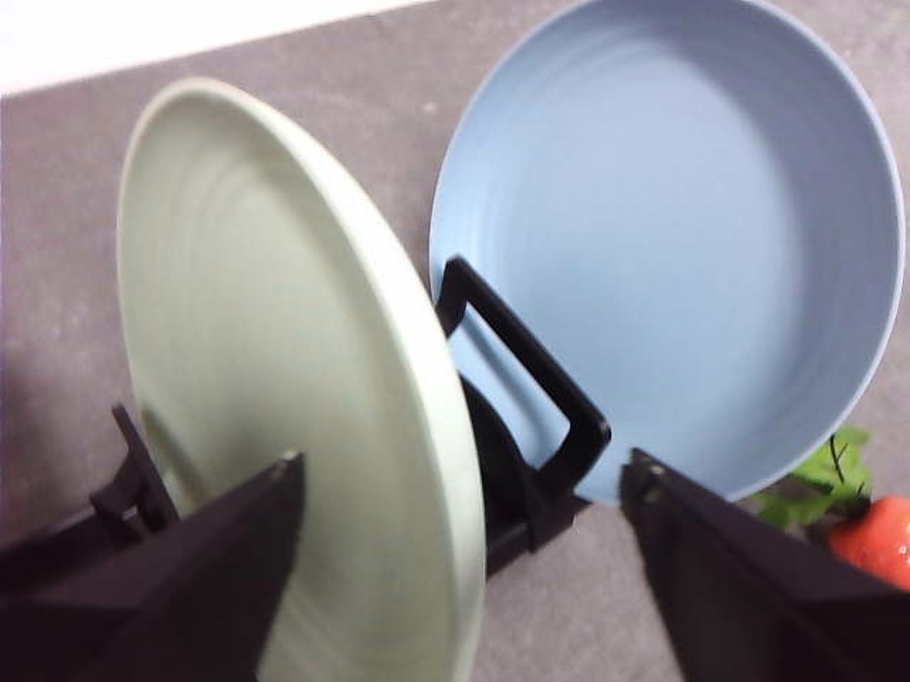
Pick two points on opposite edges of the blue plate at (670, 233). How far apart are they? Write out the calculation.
Real size ≈ 19.8 cm
Edges: (531, 34), (826, 435)
Apparent size = √((826 − 531)² + (435 − 34)²) = 498 px
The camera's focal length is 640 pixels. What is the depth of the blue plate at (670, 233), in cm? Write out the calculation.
Depth = focal length × real size ÷ apparent size = 640 × 19.8 ÷ 498 = 25.4 cm
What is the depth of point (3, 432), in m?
0.30
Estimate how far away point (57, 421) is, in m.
0.31
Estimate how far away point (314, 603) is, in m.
0.22
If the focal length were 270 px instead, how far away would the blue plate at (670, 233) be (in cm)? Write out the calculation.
Depth = focal length × real size ÷ apparent size = 270 × 19.8 ÷ 498 = 10.7 cm
